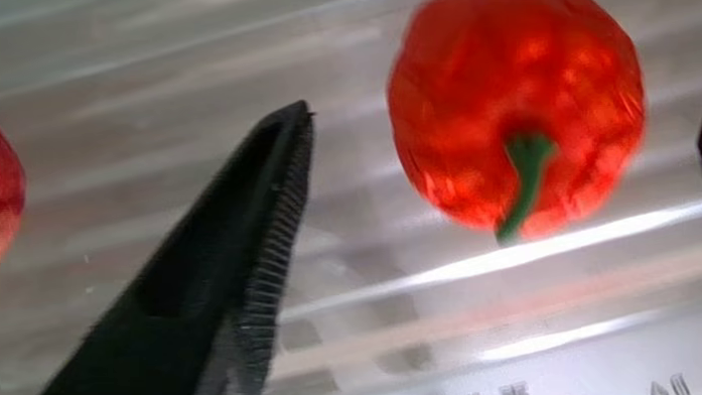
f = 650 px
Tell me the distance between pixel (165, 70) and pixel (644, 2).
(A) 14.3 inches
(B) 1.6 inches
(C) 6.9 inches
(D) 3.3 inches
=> C
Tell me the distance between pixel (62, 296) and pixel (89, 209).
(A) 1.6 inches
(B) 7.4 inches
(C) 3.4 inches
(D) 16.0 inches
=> A
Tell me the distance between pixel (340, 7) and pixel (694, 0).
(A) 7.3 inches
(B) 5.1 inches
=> B
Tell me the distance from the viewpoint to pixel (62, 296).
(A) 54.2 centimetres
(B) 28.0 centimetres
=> B
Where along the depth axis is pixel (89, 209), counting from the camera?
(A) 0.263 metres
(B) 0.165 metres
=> A
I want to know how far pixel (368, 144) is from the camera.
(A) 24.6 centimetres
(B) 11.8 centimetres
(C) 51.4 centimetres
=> A
